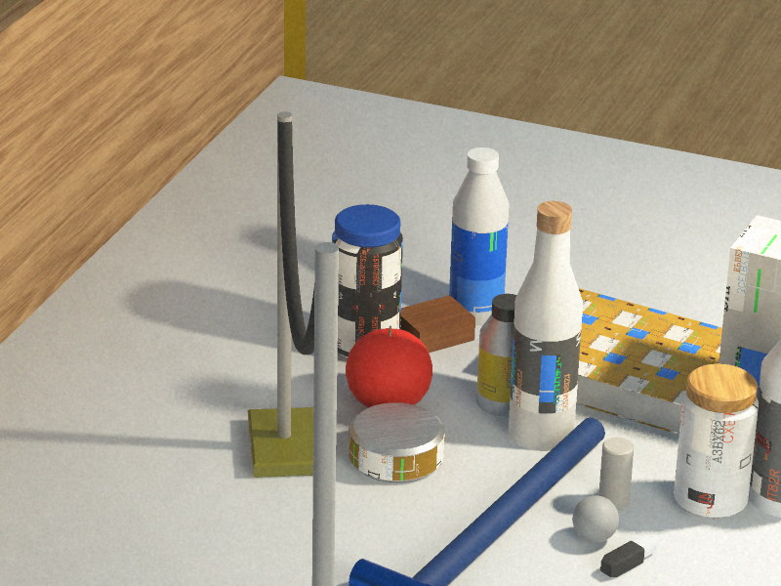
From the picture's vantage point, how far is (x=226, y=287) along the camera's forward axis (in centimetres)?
255.3

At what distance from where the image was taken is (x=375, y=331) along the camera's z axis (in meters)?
2.345

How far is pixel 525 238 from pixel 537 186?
12.1cm

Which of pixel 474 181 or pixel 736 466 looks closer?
pixel 736 466

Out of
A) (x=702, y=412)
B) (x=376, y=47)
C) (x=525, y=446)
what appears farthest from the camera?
(x=376, y=47)

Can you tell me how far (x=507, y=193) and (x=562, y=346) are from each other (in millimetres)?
512

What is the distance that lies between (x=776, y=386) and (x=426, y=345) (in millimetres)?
405

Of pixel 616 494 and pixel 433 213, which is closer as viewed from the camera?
pixel 616 494

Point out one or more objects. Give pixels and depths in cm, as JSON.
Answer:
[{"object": "bottle", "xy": [479, 235], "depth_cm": 245.0}, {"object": "can", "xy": [396, 442], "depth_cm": 224.9}]

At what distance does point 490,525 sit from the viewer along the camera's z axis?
85.15 inches

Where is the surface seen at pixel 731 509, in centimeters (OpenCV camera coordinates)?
(29.5, 18.7, 221.2)

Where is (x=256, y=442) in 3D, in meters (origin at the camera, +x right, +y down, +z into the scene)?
(-0.120, 0.134, 2.281)

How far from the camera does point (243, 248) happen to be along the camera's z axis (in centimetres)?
262.4

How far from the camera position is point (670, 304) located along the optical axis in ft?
8.346

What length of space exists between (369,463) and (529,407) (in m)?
0.155

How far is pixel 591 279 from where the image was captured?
8.476 feet

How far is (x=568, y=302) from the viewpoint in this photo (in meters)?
2.241

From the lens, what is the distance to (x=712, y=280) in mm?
2587
